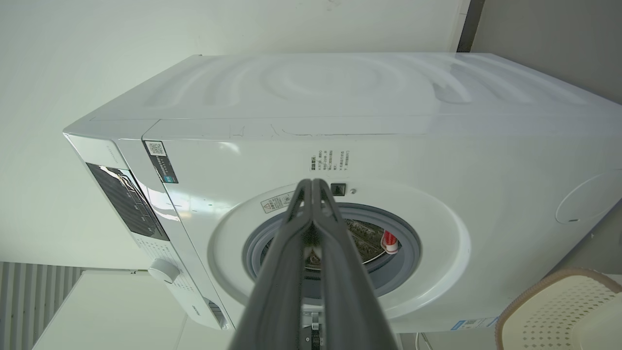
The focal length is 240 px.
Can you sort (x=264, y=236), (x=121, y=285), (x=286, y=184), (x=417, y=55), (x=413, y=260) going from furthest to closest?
1. (x=121, y=285)
2. (x=417, y=55)
3. (x=413, y=260)
4. (x=264, y=236)
5. (x=286, y=184)

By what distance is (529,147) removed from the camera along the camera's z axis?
292mm

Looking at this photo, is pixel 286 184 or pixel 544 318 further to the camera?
pixel 544 318

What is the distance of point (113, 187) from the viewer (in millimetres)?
346

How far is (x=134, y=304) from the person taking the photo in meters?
1.496

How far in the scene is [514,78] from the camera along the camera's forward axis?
1.597 ft

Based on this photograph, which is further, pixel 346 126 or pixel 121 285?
pixel 121 285

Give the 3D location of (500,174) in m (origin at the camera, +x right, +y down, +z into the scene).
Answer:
(0.259, 0.004, 0.317)

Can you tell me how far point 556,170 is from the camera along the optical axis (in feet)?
1.030

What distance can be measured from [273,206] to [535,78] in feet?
1.959

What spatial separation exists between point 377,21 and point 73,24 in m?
0.983

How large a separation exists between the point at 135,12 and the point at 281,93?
690 millimetres

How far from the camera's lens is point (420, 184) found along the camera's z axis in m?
0.324

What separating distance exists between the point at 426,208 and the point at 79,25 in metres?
1.138

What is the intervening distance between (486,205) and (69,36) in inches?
49.17

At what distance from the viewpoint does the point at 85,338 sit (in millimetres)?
1313

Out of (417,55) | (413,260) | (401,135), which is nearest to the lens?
(401,135)

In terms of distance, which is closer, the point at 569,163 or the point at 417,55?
the point at 569,163

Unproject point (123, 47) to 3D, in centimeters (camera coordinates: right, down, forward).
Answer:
(-62.6, -42.1, 78.5)

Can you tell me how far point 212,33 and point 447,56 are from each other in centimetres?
72.5

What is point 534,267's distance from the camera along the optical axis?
1.505 feet

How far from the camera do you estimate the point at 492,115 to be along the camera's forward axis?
32.2 centimetres

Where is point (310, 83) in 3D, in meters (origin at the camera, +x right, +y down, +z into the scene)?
(0.002, -0.165, 0.447)
